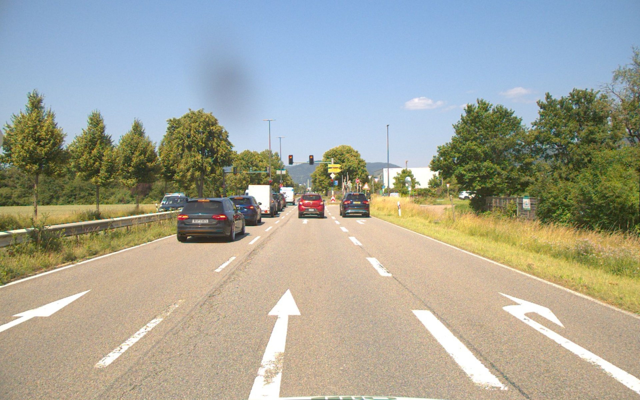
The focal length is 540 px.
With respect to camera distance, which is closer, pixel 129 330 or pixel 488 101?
pixel 129 330

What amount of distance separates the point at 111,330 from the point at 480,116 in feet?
136

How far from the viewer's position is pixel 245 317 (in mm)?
6911

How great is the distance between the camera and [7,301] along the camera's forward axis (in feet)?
25.8

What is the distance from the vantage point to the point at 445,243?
17099 mm

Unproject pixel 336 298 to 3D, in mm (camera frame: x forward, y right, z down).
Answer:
(8170, 173, 1466)

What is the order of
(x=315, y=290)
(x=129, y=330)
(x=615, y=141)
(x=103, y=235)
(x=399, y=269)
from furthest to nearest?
(x=615, y=141), (x=103, y=235), (x=399, y=269), (x=315, y=290), (x=129, y=330)

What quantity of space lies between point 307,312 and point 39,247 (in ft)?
25.0

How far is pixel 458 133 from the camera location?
44700 mm

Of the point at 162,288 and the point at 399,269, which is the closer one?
the point at 162,288

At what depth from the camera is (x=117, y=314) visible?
276 inches

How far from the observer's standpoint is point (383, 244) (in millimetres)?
16743

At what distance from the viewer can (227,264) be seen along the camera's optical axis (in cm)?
1198

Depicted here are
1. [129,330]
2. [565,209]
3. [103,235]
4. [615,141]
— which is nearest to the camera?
[129,330]

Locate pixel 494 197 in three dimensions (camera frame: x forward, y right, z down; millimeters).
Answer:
(42678, 13456, 53)

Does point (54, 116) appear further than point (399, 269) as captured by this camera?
Yes

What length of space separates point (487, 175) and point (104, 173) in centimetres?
3553

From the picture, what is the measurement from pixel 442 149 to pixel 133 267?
3578cm

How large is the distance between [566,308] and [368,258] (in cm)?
600

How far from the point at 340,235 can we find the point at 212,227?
5.50m

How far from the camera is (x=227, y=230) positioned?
1707 cm

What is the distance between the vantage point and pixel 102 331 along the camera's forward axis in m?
6.16

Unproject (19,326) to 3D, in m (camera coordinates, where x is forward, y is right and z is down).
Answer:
(6.38, -3.63, 1.47)
